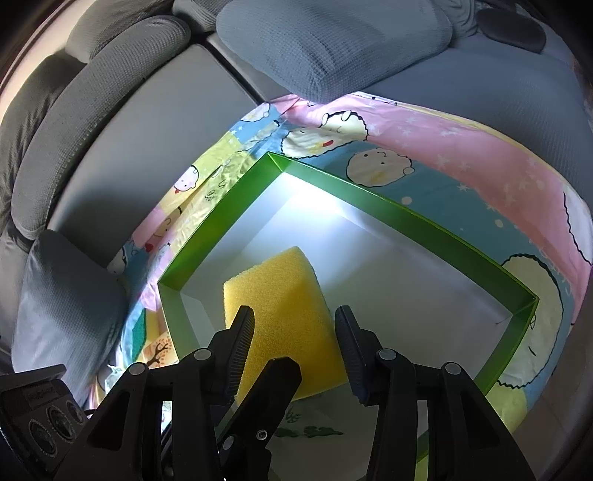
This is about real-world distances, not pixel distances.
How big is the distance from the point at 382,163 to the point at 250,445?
0.294 metres

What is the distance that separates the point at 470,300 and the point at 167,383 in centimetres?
19.5

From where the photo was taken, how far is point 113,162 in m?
0.394

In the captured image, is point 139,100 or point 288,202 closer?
point 288,202

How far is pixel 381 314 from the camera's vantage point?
0.551ft

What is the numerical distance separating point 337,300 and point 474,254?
0.122 metres

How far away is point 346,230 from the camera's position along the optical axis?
22.2 centimetres

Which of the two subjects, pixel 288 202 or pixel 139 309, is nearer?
pixel 288 202

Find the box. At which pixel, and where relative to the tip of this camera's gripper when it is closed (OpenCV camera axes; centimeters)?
[443, 233], offset (8.3, -4.7, -2.0)

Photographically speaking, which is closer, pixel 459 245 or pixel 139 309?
pixel 459 245

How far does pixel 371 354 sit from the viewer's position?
0.077 metres

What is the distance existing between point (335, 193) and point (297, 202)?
0.086 meters

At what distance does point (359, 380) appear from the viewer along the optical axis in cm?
7.1

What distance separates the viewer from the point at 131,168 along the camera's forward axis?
423 mm

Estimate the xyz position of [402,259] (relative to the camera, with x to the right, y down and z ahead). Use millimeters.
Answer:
(91, 6, 179)

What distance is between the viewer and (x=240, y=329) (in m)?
0.095

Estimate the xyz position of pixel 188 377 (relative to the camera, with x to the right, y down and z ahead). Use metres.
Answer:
(-0.035, 0.041, 0.061)

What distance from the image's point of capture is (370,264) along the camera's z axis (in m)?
0.193
